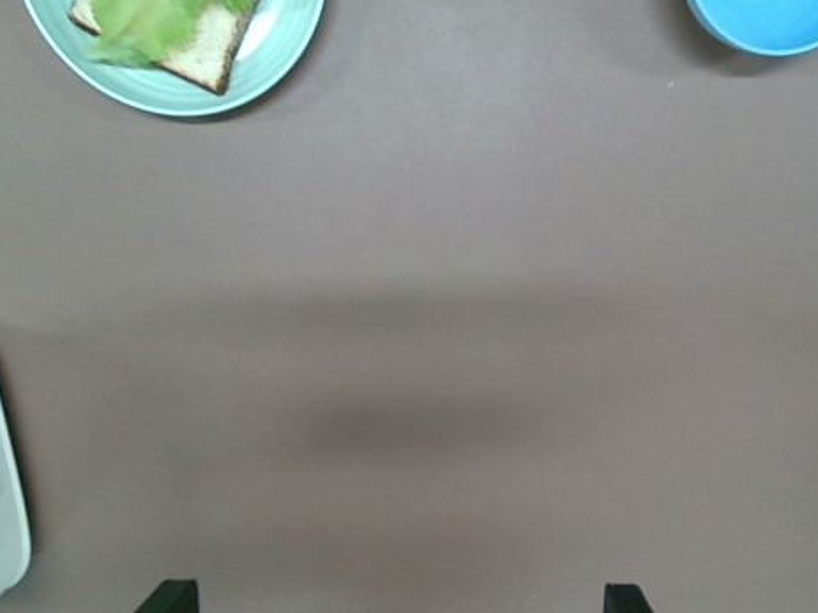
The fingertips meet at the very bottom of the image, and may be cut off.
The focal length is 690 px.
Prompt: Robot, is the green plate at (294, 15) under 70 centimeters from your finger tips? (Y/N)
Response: Y

